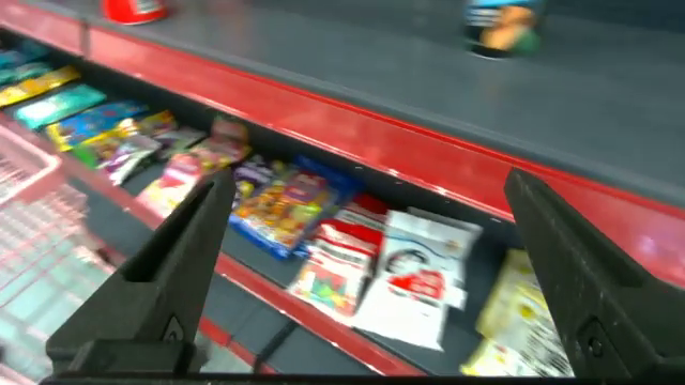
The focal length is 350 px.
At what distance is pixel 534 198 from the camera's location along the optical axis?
0.109 metres

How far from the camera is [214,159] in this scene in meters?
0.845

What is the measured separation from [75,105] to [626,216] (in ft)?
4.308

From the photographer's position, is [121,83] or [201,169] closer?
[201,169]

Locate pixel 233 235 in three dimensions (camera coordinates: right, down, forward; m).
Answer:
(-0.220, 0.083, 0.711)

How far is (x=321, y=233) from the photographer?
672 millimetres

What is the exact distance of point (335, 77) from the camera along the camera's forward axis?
0.975 ft

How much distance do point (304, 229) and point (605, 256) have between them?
0.624 m

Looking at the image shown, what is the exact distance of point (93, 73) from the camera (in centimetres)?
114.8

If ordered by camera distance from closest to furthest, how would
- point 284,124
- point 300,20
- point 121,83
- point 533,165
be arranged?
1. point 533,165
2. point 284,124
3. point 300,20
4. point 121,83

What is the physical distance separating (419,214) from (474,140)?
19.48 inches

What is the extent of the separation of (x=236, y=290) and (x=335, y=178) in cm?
52.5

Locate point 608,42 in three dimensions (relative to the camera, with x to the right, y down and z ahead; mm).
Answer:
(274, -159, 367)

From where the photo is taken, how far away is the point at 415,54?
1.127ft

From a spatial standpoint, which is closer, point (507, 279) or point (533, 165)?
point (533, 165)

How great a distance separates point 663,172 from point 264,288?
1.890 ft

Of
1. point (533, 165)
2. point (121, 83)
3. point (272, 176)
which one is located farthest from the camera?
point (121, 83)

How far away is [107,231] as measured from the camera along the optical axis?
1164 millimetres

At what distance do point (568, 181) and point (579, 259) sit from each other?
146mm

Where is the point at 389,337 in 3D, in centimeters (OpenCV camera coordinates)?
(7.2, 22.8, 56.6)

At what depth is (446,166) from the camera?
238 millimetres

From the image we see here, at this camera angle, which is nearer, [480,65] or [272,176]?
[480,65]

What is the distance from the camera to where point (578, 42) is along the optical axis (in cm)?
36.7
